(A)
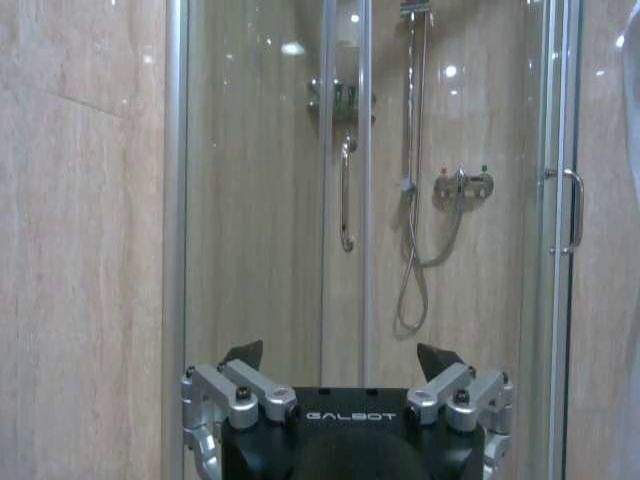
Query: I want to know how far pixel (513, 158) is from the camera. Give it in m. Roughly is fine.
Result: 1.25
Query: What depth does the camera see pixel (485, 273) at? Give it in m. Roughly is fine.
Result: 1.26
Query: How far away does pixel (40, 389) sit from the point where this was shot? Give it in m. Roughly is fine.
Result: 0.55
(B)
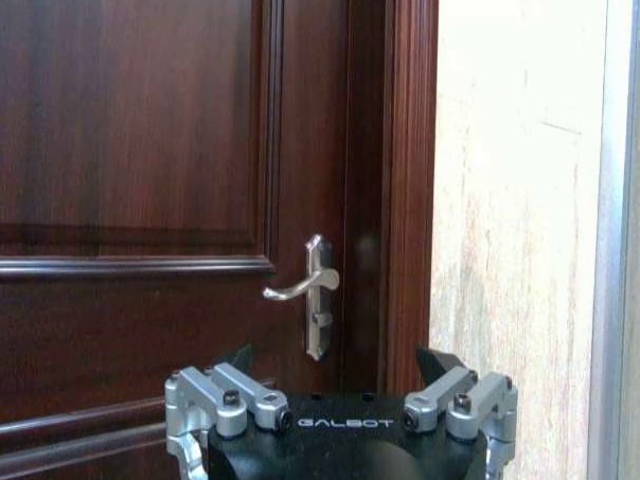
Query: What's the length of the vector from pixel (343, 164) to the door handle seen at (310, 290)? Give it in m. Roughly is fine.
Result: 0.16
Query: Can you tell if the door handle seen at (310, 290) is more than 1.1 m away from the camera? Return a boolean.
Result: False
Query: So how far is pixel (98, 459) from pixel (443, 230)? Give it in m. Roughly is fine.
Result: 0.52
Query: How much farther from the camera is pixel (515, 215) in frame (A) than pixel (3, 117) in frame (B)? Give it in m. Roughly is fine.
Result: 0.86
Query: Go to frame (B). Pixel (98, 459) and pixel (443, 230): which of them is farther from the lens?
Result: pixel (443, 230)
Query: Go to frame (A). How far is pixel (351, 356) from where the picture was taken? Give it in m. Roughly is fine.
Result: 0.61
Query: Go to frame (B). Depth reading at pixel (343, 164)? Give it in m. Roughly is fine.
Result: 0.56
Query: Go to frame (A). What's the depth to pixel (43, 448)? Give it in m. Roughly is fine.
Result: 0.55
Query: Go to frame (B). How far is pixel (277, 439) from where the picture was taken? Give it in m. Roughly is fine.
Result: 0.12
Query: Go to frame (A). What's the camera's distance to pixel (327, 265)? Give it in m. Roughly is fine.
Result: 0.61
